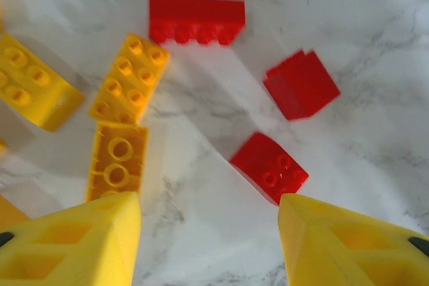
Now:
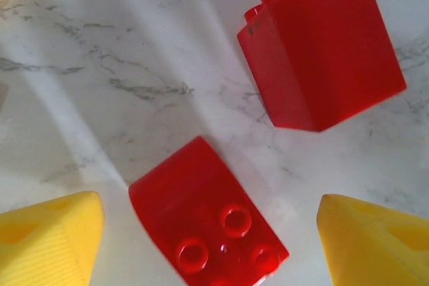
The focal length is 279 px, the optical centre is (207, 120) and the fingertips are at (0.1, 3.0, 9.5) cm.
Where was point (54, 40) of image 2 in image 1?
[183, 99]
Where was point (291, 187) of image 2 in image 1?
[302, 149]
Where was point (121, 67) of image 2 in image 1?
[214, 106]
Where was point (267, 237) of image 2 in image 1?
[298, 168]
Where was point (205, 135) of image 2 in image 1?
[257, 130]
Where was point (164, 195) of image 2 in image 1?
[249, 158]
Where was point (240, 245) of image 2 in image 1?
[287, 173]
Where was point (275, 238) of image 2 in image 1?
[301, 169]
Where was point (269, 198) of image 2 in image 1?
[292, 156]
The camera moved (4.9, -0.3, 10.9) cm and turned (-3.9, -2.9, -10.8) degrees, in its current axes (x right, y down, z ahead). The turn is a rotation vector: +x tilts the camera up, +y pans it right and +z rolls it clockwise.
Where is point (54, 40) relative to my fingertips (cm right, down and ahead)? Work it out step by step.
Same point in image 1: (183, 99)
Lens distortion: small
Corrected for the turn = (183, 99) rotated by (3.9, 2.9, 10.8) degrees = (203, 77)
Shift in x = 203 - 54 = 149 px
Pixels from centre = 203 - 207 = -4 px
Depth = (focal length · move right - pixels from centre · move ahead) / shift = (279 · 4.9 - (-4) · 10.9) / 149 = (1367.1 - (-43.6)) / 149 = 1410.7 / 149 = 9.5 cm
Right of the camera = (x - centre x) · depth / focal length = (54 - 207) · 9.5 / 279 = -5.2 cm
Down from the camera = (y - centre y) · depth / focal length = (40 - 120) · 9.5 / 279 = -2.7 cm
Offset = (right, down, depth) - fingertips = (-5.2, -2.7, 9.5) - (0.1, 3.0, 9.5) = (-5.3, -5.7, 0.0) cm
Is that point where the fingertips would close? no
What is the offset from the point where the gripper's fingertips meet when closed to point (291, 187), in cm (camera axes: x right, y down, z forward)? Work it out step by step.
Same point in image 1: (302, 149)
Lens distortion: small
Corrected for the turn = (302, 149) rotated by (3.9, 2.9, 10.8) degrees = (312, 149)
Shift in y = 149 - 187 = -38 px
Pixels from centre = 149 - 120 = 29 px
Depth = (focal length · move down - pixels from centre · move ahead) / shift = (279 · (-0.3) - 29 · 10.9) / (-38) = (-83.7 - 316.1) / (-38) = -399.8 / (-38) = 10.5 cm
Right of the camera = (x - centre x) · depth / focal length = (291 - 207) · 10.5 / 279 = 3.2 cm
Down from the camera = (y - centre y) · depth / focal length = (187 - 120) · 10.5 / 279 = 2.5 cm
Offset = (right, down, depth) - fingertips = (3.2, 2.5, 10.5) - (0.1, 3.0, 9.5) = (3.1, -0.5, 1.0) cm
Is that point where the fingertips would close? maybe
